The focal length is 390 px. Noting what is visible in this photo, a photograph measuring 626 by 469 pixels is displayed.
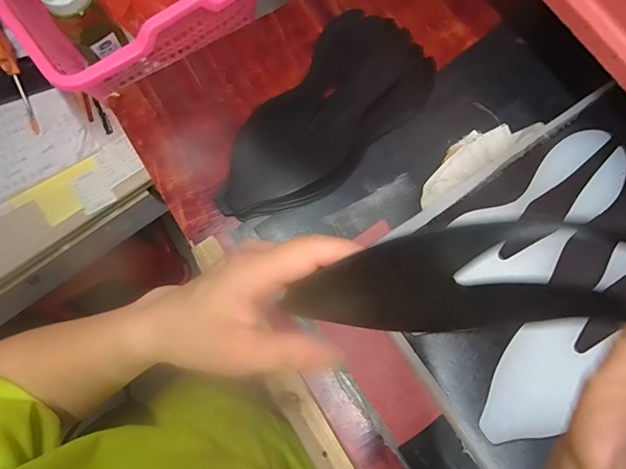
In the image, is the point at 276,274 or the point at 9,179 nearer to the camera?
the point at 276,274

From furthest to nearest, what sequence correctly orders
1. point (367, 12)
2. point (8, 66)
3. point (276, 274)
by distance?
point (8, 66), point (367, 12), point (276, 274)

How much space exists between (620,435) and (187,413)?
360 mm

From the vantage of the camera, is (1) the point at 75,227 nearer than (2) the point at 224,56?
No

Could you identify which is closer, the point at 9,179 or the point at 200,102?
the point at 200,102

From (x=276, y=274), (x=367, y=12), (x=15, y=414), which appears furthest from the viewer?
(x=367, y=12)

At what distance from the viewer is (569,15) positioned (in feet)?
1.370

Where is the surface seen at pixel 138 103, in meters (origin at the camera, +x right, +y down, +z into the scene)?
(-0.216, -0.162, 0.479)

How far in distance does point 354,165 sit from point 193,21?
34.0 cm

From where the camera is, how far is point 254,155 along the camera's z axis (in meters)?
0.470

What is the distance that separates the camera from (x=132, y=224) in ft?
2.491

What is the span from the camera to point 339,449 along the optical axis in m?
0.385

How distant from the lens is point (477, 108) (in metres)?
0.495

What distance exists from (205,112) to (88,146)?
0.315 meters

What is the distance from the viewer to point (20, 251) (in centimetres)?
62.9

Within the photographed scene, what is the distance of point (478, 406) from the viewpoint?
0.379 meters

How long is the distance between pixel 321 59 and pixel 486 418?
0.443 meters

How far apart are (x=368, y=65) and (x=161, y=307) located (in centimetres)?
40.3

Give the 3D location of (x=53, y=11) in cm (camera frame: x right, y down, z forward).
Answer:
(-33.2, -28.6, 49.5)

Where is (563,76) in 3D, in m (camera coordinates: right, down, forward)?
(0.312, -0.198, 0.496)

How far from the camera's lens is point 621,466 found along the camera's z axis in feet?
0.453

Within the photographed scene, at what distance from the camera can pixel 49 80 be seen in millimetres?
512

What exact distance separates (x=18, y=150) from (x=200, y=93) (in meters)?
0.409
